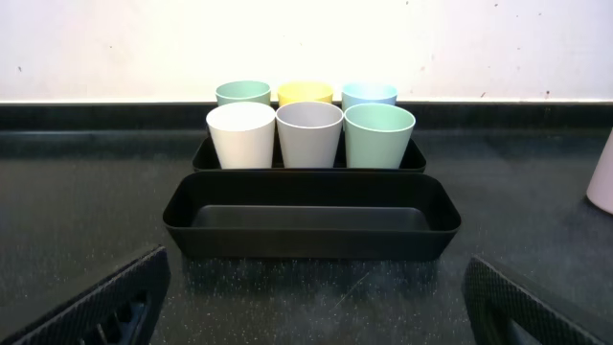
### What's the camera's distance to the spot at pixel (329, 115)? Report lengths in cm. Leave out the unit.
39.2

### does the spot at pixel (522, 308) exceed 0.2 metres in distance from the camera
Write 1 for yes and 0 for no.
0

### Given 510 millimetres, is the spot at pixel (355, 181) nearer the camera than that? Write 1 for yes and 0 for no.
1

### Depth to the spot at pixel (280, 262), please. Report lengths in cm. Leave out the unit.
28.9

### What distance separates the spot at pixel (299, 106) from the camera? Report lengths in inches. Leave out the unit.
15.6

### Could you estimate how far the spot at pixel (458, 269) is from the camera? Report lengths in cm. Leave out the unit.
27.6

